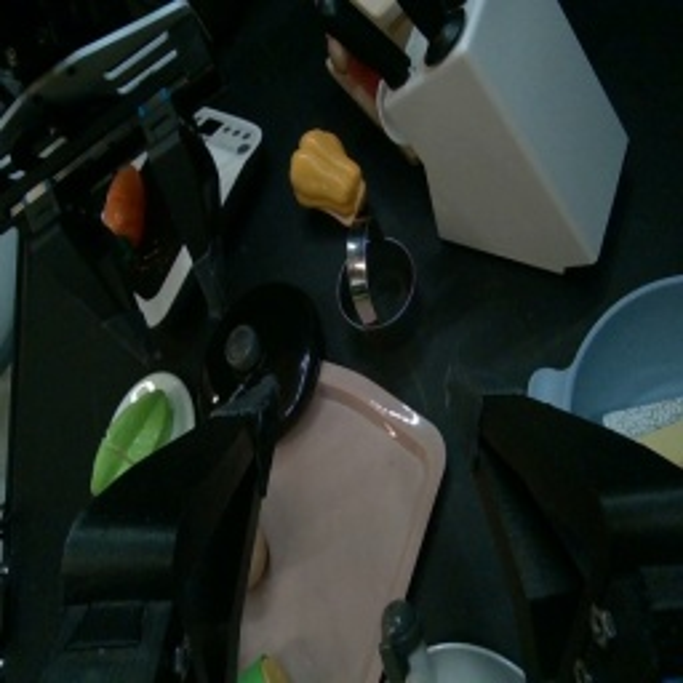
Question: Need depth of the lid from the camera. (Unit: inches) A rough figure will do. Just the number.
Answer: 13

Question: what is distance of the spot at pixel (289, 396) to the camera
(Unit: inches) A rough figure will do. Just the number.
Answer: 12

